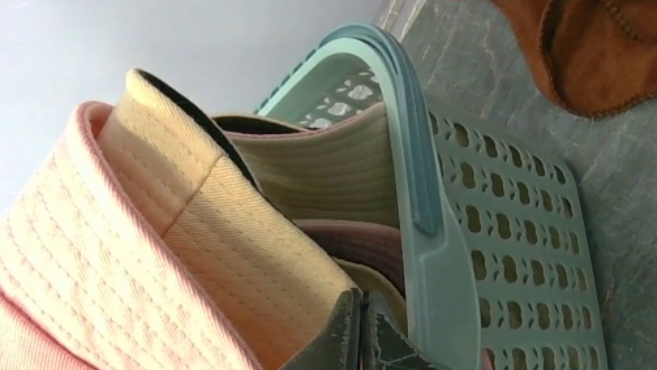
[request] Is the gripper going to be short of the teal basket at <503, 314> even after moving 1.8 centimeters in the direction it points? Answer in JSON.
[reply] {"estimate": true}
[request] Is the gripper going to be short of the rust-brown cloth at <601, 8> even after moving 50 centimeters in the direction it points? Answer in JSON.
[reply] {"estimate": false}
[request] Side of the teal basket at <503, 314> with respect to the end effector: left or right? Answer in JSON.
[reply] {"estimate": "right"}
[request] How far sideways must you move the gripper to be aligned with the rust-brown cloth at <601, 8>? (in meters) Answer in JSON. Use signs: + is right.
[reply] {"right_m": 0.147}
